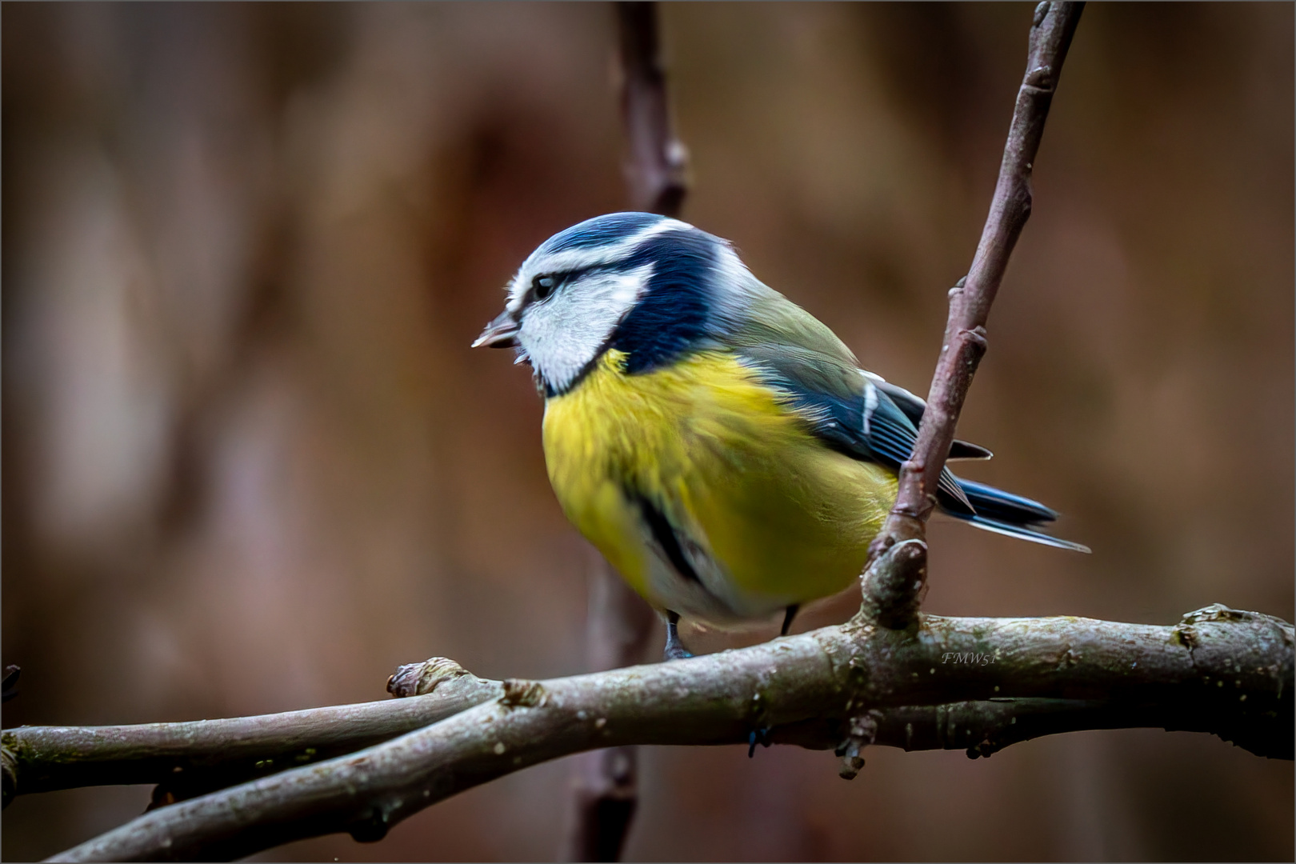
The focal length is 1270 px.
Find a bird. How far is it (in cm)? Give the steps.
Position in the image: (716, 425)
Edge pixels: (518, 275), (1084, 550)
Size in the image = √((1084 - 518)² + (550 - 275)²) = 629 px
Physical size ≈ 10.4 cm
Distance from the camera = focal length × physical size / size in the image = 1270 × 10.4 / 629 = 21.0 cm
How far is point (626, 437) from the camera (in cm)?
20.2
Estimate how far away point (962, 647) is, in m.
0.17
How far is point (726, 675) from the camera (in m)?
0.16
